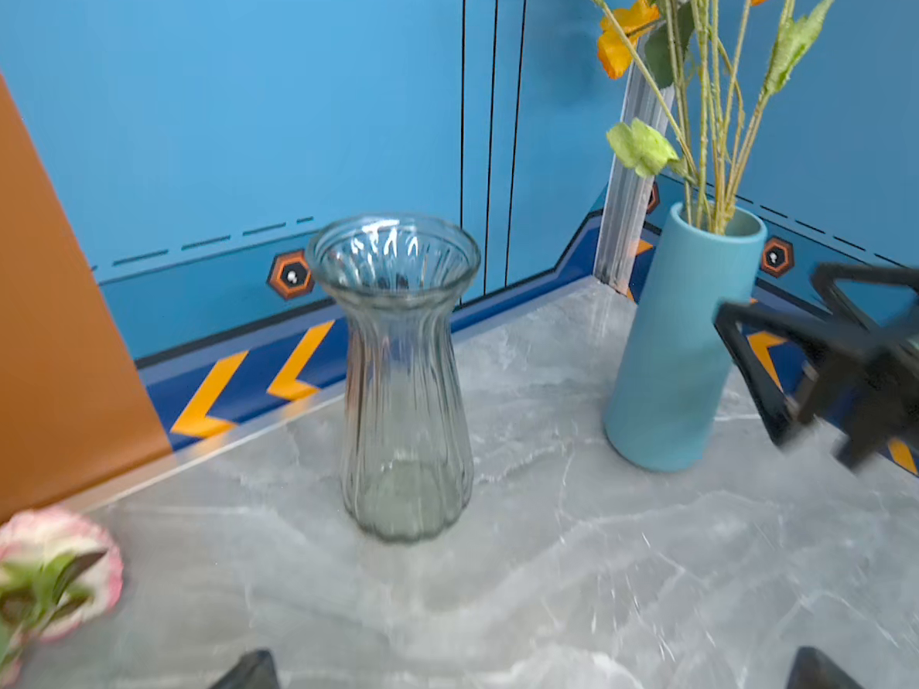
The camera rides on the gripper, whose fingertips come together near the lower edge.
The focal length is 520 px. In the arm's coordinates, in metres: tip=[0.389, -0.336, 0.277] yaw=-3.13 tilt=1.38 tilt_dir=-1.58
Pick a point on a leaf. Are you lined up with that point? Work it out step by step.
Leaf: pixel (798, 35)
Spot straight below the gripper: below the image
Offset right in the image ≈ 0.185 m
Offset up in the image ≈ 0.391 m
Image right, in the arm's axes = (cos(yaw), sin(yaw)) = (cos(-3.13), sin(-3.13)) = (-1.000, -0.012)
Image up, in the arm's axes = (-sin(yaw), cos(yaw)) = (0.012, -1.000)
Move = offset right * image right + offset up * image up = 0.185 * (-1.000, -0.012) + 0.391 * (0.012, -1.000) = (-0.180, -0.393) m
Target = tip + move = (0.389, -0.336) + (-0.180, -0.393) = (0.209, -0.729) m
Length of the move = sqrt((-0.180)^2 + (-0.393)^2) = 0.432 m
Lined up (within 0.02 m)? 0.432 >= 0.02, so no
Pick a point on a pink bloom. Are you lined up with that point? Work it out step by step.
Pink bloom: pixel (46, 534)
Spot straight below the gripper: below the image
Offset right in the image ≈ -0.281 m
Offset up in the image ≈ 0.162 m
Image right, in the arm's axes = (cos(yaw), sin(yaw)) = (cos(-3.13), sin(-3.13)) = (-1.000, -0.012)
Image up, in the arm's axes = (-sin(yaw), cos(yaw)) = (0.012, -1.000)
Move = offset right * image right + offset up * image up = -0.281 * (-1.000, -0.012) + 0.162 * (0.012, -1.000) = (0.283, -0.159) m
Target = tip + move = (0.389, -0.336) + (0.283, -0.159) = (0.672, -0.495) m
Length of the move = sqrt(0.283^2 + (-0.159)^2) = 0.325 m
Lined up (within 0.02 m)? 0.325 >= 0.02, so no
